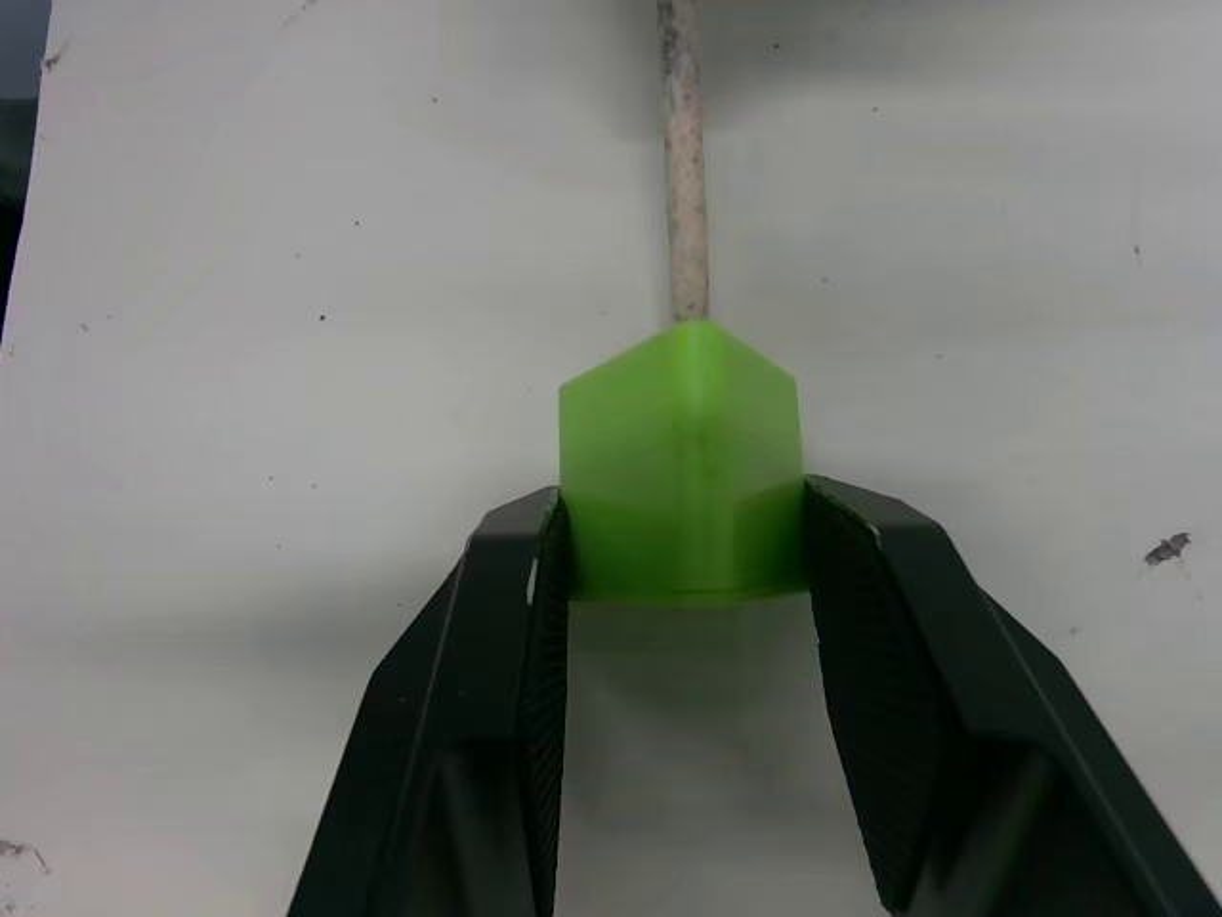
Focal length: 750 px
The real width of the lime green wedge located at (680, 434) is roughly 3.0 cm.
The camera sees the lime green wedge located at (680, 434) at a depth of 7.8 cm.
